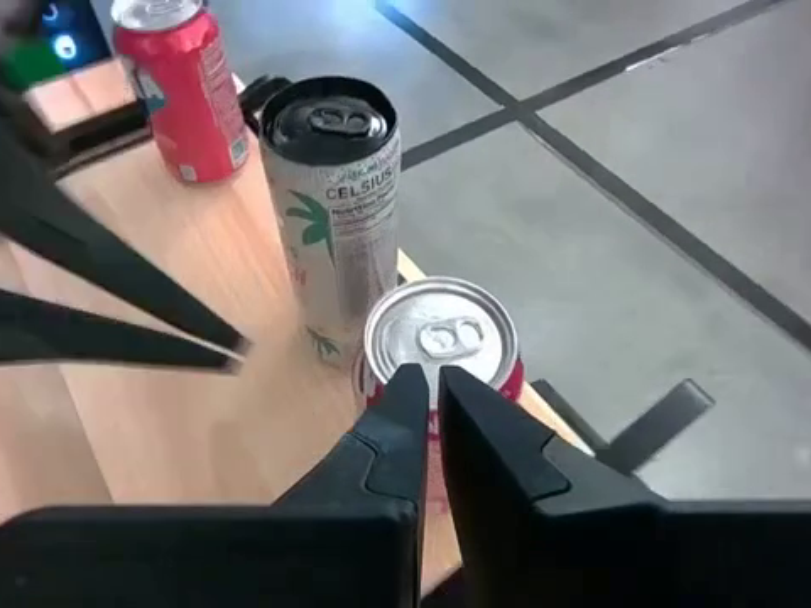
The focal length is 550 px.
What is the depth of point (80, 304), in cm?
35.6
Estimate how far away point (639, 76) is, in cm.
192.6
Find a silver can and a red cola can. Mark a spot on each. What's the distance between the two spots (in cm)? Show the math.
Silver can: at (328, 134), depth ~ 20.8 cm
Red cola can: at (440, 323), depth ~ 19.6 cm
Difference in the image plane ~ 8.2 cm
Depth difference = 20.8 - 19.6 = 1.2 cm
Total distance = sqrt(difference in the image plane**2 + depth difference**2) = sqrt(8.2**2 + 1.2**2) = 8.3 cm
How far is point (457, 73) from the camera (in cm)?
196.5
